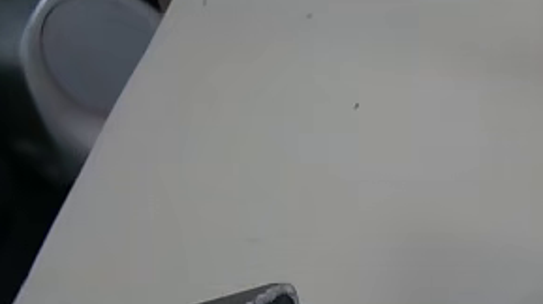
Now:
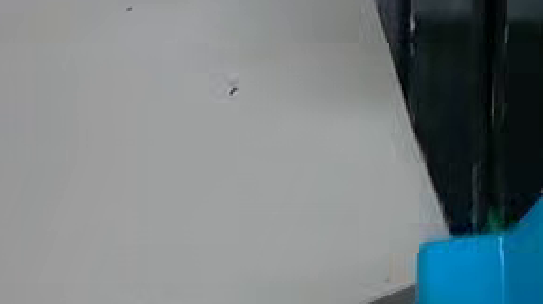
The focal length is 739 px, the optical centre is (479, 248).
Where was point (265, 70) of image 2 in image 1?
[391, 95]
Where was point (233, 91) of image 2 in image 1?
[362, 103]
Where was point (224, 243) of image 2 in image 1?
[308, 216]
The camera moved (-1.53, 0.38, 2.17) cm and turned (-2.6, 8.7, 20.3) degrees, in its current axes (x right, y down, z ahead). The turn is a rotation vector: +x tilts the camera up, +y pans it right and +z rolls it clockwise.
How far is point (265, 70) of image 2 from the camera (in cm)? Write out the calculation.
Match in image 1: (391, 95)
Lens distortion: small
Without the rotation = (391, 95) rotated by (2.6, -8.7, -20.3) degrees = (218, 117)
Disparity in x = 218 - 265 = -47 px
Pixels from centre = 218 - 479 = -261 px
Depth = (focal length * move right - pixels from centre * move ahead) / disparity = (739 * (-1.53) - (-261) * 2.17) / (-47) = (-1130.67 - (-566.37)) / (-47) = -564.3 / (-47) = 12.0 cm
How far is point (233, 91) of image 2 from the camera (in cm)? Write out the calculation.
Match in image 1: (362, 103)
Lens distortion: small
Without the rotation = (362, 103) rotated by (2.6, -8.7, -20.3) degrees = (192, 134)
Disparity in y = 134 - 91 = 43 px
Pixels from centre = 134 - 248 = -114 px
Depth = (focal length * move down - pixels from centre * move ahead) / disparity = (739 * 0.38 - (-114) * 2.17) / 43 = (280.82 - (-247.38)) / 43 = 528.2 / 43 = 12.3 cm
